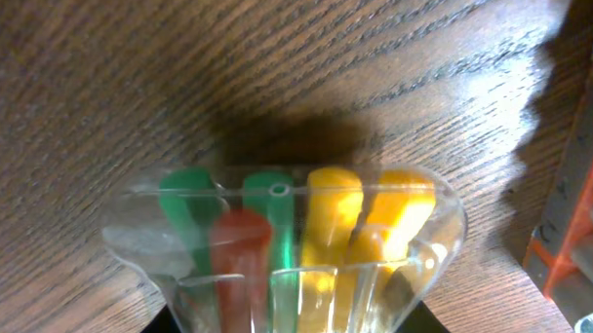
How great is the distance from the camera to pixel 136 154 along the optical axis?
8.4 centimetres

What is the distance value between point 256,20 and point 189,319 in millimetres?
63

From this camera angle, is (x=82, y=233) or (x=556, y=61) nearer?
(x=556, y=61)

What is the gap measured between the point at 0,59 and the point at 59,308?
10.0cm

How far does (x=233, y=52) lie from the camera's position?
0.069 m

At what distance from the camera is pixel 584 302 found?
3.23 inches

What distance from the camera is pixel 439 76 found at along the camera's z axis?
0.231ft

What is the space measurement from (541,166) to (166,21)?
97 mm

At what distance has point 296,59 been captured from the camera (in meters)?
0.070

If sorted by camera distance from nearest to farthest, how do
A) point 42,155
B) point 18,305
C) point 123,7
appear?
1. point 123,7
2. point 42,155
3. point 18,305

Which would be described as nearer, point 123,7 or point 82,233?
point 123,7

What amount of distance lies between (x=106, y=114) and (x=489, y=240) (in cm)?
11.3

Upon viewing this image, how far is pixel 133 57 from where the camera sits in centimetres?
7.0

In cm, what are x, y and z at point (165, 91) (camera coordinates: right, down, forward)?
(-3.1, -1.8, 7.4)

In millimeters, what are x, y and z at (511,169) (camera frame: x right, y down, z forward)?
(56, 1, 83)

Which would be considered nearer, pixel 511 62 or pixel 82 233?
pixel 511 62

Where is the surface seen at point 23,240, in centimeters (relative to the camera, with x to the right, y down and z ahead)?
(-9.2, 2.5, 10.3)

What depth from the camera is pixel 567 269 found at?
8.5 cm

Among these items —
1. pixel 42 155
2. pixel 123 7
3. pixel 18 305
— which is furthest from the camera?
pixel 18 305

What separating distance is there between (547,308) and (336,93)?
0.362 feet

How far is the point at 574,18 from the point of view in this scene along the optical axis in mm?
64

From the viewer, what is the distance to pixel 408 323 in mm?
61
